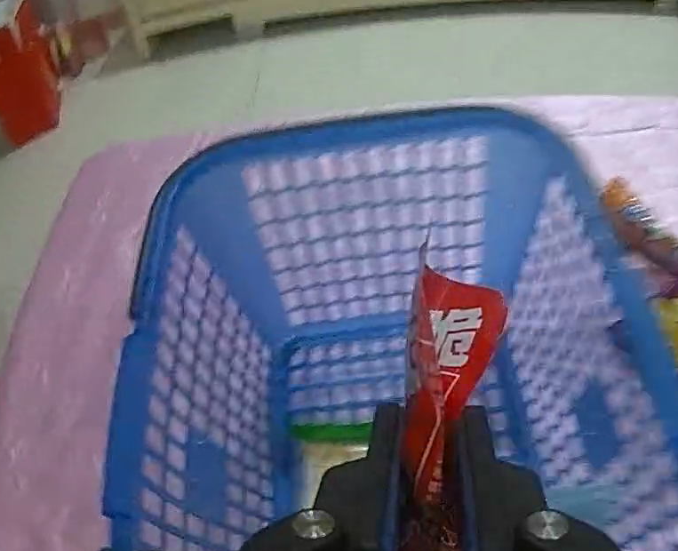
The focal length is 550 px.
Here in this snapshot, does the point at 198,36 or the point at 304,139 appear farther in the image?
the point at 198,36

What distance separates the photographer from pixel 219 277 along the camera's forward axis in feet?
0.798

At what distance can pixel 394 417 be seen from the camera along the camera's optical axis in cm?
10.9

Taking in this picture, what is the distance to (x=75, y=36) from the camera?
159.6 cm

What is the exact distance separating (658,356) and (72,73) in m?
1.809

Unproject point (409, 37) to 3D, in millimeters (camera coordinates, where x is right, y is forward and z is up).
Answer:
(167, 1315, 618)

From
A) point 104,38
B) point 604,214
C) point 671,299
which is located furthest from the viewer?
point 104,38

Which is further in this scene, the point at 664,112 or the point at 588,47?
the point at 588,47

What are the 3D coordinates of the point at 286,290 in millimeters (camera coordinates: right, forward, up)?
(-27, 280, -7)

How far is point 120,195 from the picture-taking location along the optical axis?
0.406 meters

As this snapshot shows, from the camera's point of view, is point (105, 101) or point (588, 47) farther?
point (105, 101)

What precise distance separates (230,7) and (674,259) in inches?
55.30

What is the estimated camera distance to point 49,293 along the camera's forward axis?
353 millimetres

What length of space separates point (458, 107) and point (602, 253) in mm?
89

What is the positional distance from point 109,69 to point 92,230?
136.0 centimetres

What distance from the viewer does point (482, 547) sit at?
2.86 inches

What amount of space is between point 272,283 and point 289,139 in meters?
0.080

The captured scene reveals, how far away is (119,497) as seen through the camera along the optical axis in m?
0.136

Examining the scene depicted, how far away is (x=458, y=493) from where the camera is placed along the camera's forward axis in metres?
0.090

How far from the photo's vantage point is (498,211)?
0.240 metres

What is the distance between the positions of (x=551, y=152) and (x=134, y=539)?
200 millimetres

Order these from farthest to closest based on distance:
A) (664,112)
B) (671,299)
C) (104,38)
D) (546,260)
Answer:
(104,38) > (664,112) > (671,299) > (546,260)

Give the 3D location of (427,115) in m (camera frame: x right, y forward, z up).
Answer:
(0.035, 0.215, 0.066)
